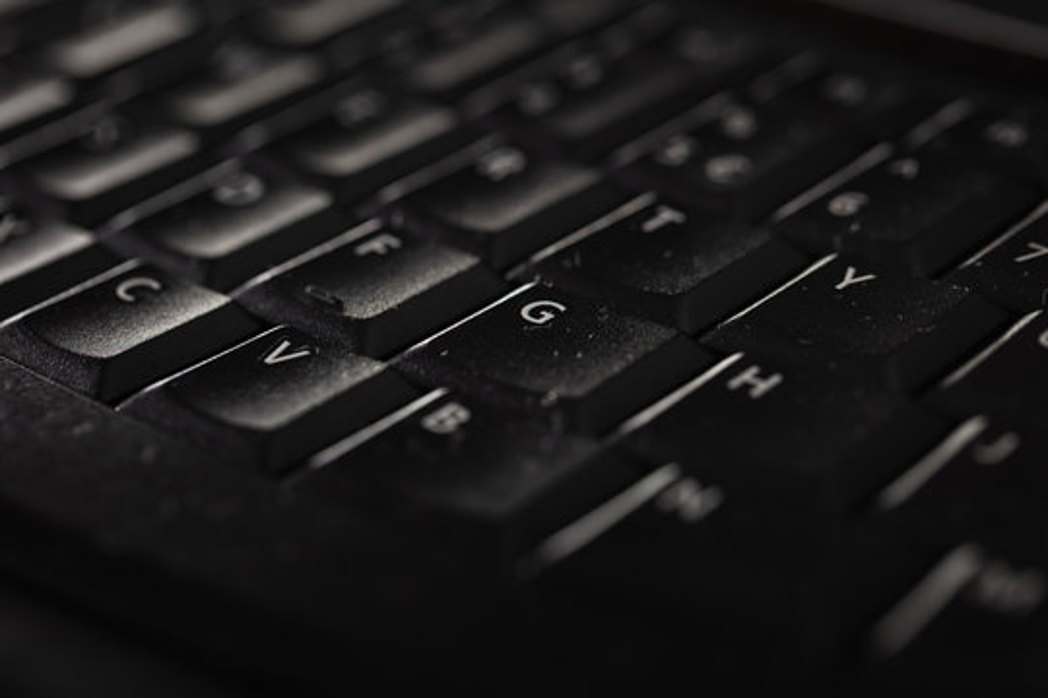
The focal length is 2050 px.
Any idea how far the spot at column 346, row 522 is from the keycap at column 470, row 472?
0.009 metres

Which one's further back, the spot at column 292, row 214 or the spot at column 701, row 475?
the spot at column 292, row 214

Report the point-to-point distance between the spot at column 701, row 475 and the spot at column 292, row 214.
0.049 metres

